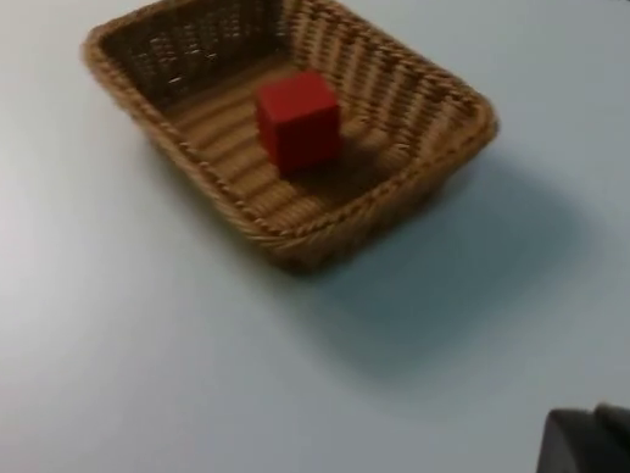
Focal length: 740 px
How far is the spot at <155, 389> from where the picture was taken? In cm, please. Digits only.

44.1

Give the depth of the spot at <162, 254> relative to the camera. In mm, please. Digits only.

516

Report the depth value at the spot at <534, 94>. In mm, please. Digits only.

629

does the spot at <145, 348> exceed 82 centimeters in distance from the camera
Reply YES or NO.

NO

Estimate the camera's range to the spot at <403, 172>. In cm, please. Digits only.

48.3

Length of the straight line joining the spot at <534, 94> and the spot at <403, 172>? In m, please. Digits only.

0.207

